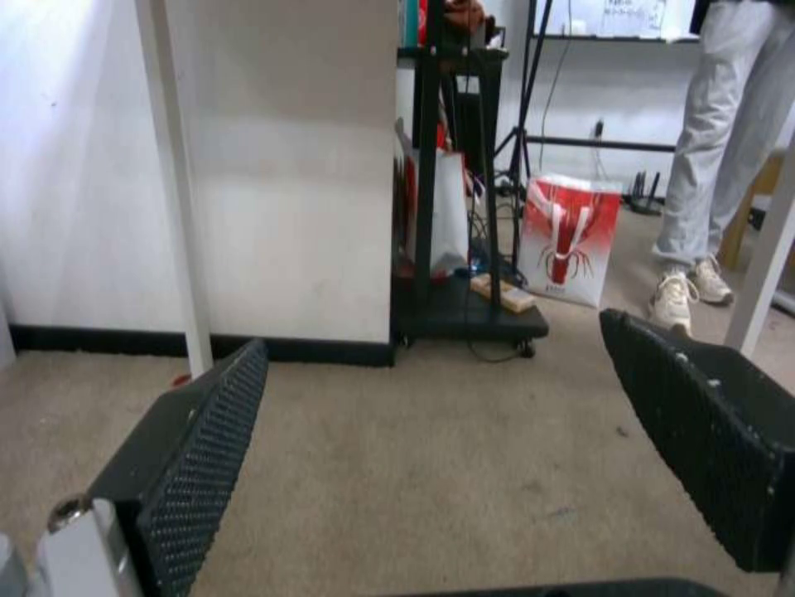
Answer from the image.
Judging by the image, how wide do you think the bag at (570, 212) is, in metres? Around 0.280 m
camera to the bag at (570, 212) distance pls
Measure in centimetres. Around 131.5 cm
